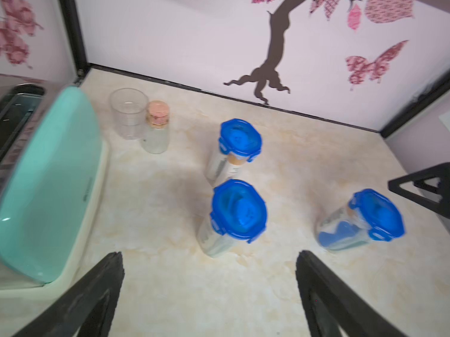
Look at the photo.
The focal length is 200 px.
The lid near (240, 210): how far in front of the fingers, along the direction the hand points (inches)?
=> The lid near (240, 210) lies ahead of the gripper tips, along the gripper axis, by 6.3 in.
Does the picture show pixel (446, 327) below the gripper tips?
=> Yes.
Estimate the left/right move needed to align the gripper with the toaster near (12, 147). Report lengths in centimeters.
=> Centering the tool tip on the toaster near (12, 147) calls for a sideways translation of 20.7 cm left.
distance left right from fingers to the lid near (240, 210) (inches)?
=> To line the gripper up with the lid near (240, 210), it needs to move 1.9 in right.
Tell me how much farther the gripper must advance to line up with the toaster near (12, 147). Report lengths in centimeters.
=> Along the tool axis, the toaster near (12, 147) sits beyond the tool tip by 12.9 cm.
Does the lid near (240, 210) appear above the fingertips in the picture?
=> Yes.
